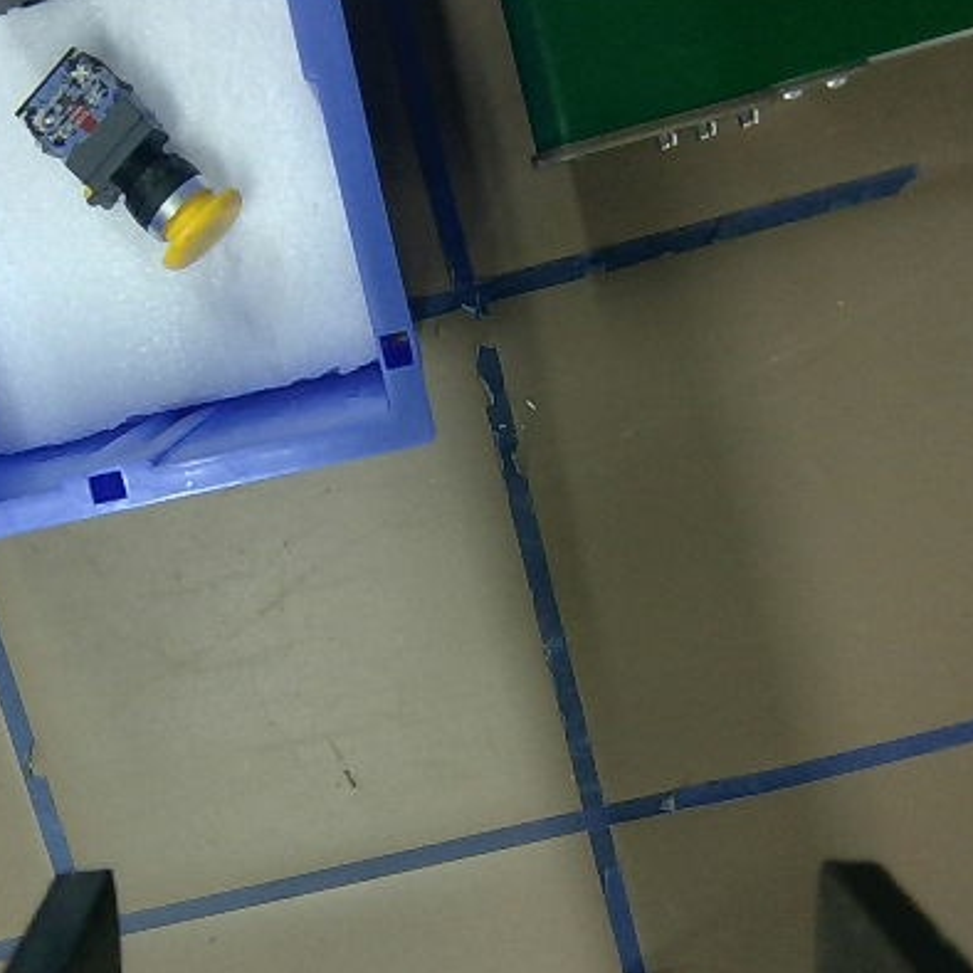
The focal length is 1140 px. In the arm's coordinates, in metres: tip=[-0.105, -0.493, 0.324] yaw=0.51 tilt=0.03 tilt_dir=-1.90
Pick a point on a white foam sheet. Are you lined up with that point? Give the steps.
White foam sheet: pixel (75, 329)
Going straight down, the gripper lands at: (423, 513)
Offset right in the image ≈ -0.135 m
Offset up in the image ≈ 0.080 m
Image right, in the arm's axes = (cos(yaw), sin(yaw)) = (cos(0.51), sin(0.51)) = (0.873, 0.488)
Image up, in the arm's axes = (-sin(yaw), cos(yaw)) = (-0.488, 0.873)
Move = offset right * image right + offset up * image up = -0.135 * (0.873, 0.488) + 0.080 * (-0.488, 0.873) = (-0.157, 0.004) m
Goal = tip + move = (-0.105, -0.493) + (-0.157, 0.004) = (-0.262, -0.489) m
Distance to move = sqrt((-0.157)^2 + 0.004^2) = 0.157 m
Lined up (within 0.02 m)? 0.157 >= 0.02, so no
